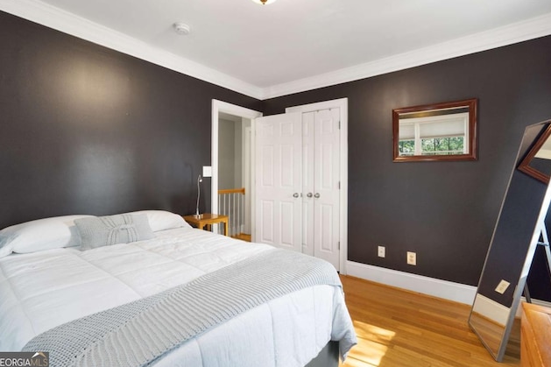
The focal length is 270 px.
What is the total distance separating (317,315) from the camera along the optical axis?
1420 mm

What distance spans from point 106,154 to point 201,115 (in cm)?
121

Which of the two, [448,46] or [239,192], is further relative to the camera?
[239,192]

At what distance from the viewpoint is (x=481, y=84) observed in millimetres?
2569

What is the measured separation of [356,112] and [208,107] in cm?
187

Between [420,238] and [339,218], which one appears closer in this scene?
[420,238]

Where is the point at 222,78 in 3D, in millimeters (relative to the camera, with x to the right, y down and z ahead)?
(-704, -1385, 3488)

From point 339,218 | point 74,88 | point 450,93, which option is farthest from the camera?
point 339,218

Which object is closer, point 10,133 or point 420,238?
point 10,133

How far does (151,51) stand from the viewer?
2.79m

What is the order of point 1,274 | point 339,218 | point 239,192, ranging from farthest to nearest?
point 239,192 > point 339,218 > point 1,274

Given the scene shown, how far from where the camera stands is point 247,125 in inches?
212

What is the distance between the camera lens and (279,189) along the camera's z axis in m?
3.84

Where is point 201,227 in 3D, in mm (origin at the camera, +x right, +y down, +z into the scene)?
(-804, 477, 2890)

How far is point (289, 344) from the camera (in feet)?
4.01

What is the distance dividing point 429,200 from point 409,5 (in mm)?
1837

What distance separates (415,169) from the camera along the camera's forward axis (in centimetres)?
291

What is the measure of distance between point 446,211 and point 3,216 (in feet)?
12.6

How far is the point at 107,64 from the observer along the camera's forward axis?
2494mm

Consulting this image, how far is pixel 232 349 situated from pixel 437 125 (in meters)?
2.85

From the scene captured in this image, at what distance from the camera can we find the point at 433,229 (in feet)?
9.24

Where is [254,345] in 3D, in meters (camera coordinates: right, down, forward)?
(-0.08, 0.65, 1.06)

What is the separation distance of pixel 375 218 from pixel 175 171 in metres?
2.41
